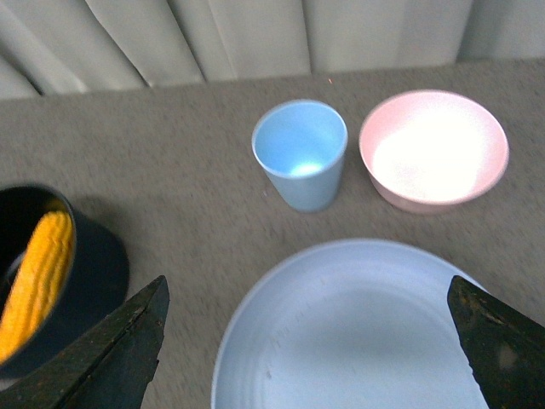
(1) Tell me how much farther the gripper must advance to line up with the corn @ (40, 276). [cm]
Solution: About 15.7 centimeters.
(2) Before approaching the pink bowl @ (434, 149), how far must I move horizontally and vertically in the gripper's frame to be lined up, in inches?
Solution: Move 5.9 inches right and 1.8 inches down.
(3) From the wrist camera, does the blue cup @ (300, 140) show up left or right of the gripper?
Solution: Easy: right.
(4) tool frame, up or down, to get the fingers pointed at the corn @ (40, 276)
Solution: To aim directly at the corn @ (40, 276), the end effector must shift, in its own frame, down.
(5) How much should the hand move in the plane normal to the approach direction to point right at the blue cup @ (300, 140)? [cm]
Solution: It's 1.6 centimeters right and 3.2 centimeters down in the gripper's frame.
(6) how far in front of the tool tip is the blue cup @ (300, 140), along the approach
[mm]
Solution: Around 227 millimeters to go.
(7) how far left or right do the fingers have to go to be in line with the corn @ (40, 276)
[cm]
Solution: Just about 22.0 centimeters left.
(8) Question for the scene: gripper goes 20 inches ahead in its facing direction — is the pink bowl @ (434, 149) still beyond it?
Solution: No
